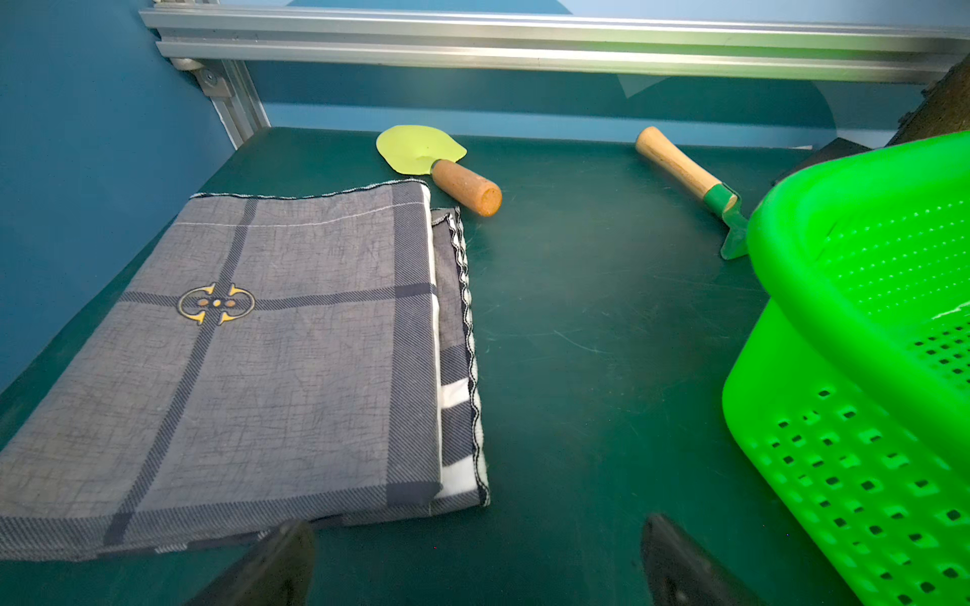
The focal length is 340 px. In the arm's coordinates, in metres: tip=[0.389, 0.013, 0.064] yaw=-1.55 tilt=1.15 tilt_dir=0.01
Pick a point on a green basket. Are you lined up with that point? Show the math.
Green basket: pixel (860, 453)
Spot straight below the gripper: (480, 537)
Error right in the picture ≈ 0.117 m
Error up in the picture ≈ 0.012 m
Picture right, in the arm's axes = (cos(yaw), sin(yaw)) = (cos(-1.55), sin(-1.55)) = (0.021, -1.000)
Picture up, in the arm's axes = (-sin(yaw), cos(yaw)) = (1.000, 0.021)
Move = error right × picture right + error up × picture up = 0.117 × (0.021, -1.000) + 0.012 × (1.000, 0.021) = (0.014, -0.117) m
Target = tip + move = (0.389, 0.013) + (0.014, -0.117) = (0.403, -0.104) m
Length of the move = √(0.014² + (-0.117)²) = 0.118 m
Lined up (within 0.02 m)? 0.118 ≥ 0.02, so no
